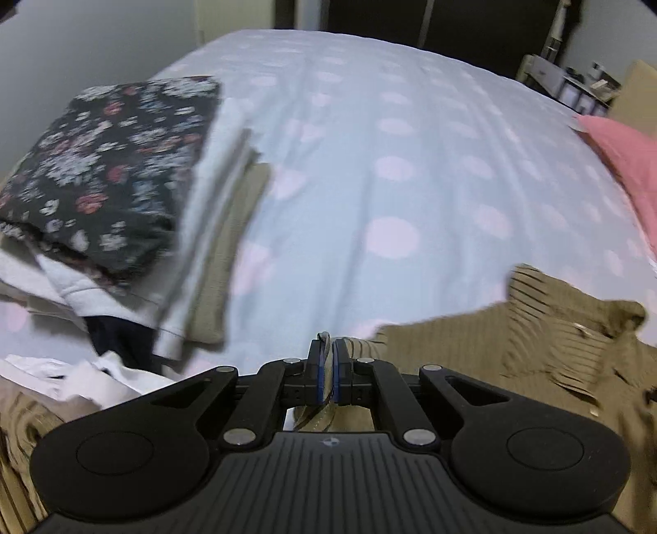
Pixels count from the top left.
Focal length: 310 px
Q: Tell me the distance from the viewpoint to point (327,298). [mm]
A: 313
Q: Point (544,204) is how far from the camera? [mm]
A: 461
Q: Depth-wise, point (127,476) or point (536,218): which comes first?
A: point (127,476)
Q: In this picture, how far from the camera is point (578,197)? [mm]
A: 507
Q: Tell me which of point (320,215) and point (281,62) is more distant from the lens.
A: point (281,62)
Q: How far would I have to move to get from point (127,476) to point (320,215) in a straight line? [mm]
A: 353
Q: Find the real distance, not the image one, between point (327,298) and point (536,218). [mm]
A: 393
